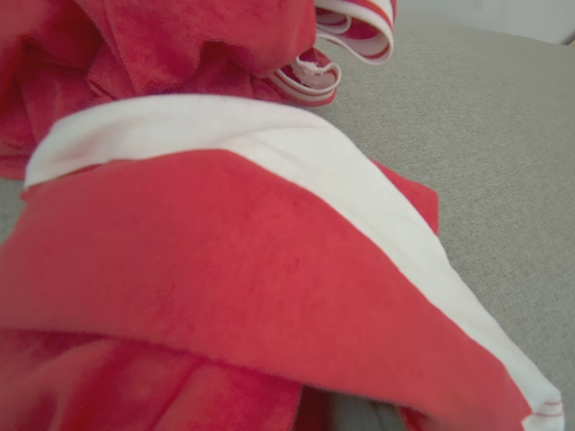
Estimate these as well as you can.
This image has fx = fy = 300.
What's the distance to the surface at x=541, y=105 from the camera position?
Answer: roughly 10.0 inches
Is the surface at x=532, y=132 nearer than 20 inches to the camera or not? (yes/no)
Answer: yes
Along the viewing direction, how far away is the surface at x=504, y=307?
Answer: roughly 5.7 inches
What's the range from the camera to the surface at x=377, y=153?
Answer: roughly 6.7 inches
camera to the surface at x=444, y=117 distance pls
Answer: roughly 8.0 inches
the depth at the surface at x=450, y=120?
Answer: roughly 8.0 inches
